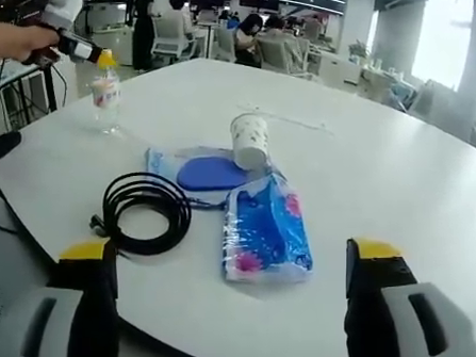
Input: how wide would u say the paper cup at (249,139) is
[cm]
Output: 5.8
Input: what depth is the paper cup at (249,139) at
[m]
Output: 0.359
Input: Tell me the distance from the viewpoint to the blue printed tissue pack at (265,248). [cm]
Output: 23.6
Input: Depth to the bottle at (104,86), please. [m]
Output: 0.388
